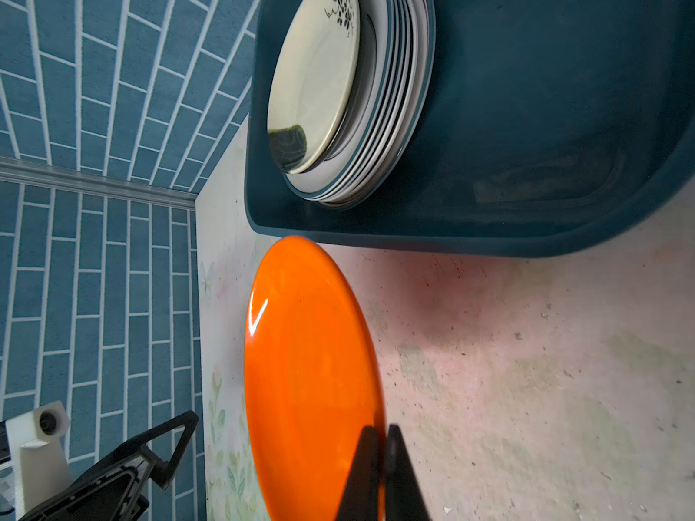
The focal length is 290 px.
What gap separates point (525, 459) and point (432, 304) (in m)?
0.110

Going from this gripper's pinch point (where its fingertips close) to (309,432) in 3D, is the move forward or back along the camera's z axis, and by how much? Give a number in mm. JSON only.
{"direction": "forward", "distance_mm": 57}

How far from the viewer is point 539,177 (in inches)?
6.60

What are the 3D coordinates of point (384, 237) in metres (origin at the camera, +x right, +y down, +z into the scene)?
(0.023, -0.012, 0.170)

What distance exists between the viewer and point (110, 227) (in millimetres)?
736

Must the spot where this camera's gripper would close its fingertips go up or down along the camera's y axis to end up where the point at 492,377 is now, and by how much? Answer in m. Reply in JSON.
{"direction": "down", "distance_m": 0.020}

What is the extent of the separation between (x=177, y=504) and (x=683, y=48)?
0.947 metres

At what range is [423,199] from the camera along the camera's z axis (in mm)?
234

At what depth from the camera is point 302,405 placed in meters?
0.154

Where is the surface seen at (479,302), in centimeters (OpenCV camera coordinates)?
(9.3, 2.8, 19.5)

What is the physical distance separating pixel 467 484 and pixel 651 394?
129mm

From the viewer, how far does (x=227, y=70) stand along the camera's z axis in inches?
20.06

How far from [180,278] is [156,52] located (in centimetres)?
47.9

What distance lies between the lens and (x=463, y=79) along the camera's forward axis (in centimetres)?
21.4

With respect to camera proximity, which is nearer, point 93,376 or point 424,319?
point 424,319

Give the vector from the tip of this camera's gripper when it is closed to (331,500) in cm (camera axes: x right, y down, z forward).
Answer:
(-1.6, 5.0, 4.1)

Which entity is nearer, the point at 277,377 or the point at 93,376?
the point at 277,377

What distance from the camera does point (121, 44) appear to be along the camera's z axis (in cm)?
46.0

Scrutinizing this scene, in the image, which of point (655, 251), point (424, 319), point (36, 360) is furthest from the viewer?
point (36, 360)

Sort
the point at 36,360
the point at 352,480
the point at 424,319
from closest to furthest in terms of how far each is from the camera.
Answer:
1. the point at 352,480
2. the point at 424,319
3. the point at 36,360

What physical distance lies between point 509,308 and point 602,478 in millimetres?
94

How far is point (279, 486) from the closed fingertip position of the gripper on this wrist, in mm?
98

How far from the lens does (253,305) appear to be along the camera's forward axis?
0.182 metres

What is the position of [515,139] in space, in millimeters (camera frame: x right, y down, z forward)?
(108, -72, 180)

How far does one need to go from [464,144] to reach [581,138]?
73 millimetres

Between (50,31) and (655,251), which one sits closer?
(655,251)

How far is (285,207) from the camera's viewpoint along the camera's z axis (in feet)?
1.162
